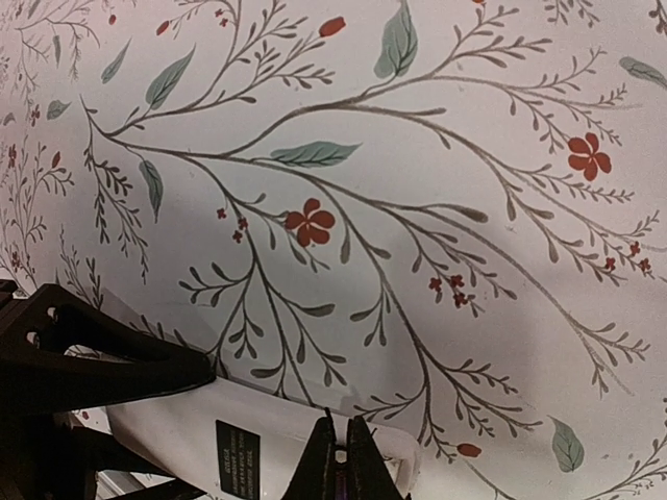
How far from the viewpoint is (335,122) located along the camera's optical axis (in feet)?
0.347

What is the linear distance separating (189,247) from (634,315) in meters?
0.155

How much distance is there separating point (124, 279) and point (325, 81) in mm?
119

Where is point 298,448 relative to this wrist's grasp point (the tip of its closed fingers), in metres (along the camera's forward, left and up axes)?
(0.006, 0.013, -0.011)

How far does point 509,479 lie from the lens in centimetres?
9.6

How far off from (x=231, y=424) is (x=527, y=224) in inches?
4.40

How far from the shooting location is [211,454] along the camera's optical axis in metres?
0.110

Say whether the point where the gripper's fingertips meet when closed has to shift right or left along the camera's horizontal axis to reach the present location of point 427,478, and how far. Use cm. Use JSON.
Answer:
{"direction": "right", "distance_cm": 3.2}

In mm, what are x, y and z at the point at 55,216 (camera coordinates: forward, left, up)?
(159, 159, 18)

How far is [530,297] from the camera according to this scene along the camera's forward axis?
0.302 ft

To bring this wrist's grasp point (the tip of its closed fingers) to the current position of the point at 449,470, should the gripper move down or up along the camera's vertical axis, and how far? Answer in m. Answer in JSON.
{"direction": "down", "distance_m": 0.025}

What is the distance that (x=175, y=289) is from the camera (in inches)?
5.16

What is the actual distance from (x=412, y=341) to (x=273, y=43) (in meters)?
0.110

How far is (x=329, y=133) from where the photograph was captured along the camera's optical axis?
0.107 meters

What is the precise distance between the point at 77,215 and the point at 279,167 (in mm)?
122

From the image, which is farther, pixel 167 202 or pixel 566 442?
pixel 167 202

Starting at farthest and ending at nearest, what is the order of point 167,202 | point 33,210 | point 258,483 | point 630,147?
point 33,210 → point 167,202 → point 258,483 → point 630,147

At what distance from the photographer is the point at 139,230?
135 mm

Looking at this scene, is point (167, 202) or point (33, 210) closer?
point (167, 202)

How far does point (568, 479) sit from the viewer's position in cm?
8.9

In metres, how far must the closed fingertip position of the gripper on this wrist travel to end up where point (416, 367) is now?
0.030

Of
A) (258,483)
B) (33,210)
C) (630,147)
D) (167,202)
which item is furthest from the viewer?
(33,210)

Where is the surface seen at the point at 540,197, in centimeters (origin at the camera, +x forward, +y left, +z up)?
(8.9, -5.8, 1.4)

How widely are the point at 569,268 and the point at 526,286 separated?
1.4 cm

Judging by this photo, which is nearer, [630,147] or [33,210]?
[630,147]

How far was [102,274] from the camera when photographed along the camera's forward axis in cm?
14.6

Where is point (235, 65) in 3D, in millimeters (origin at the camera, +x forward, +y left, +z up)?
(115, 37, 67)
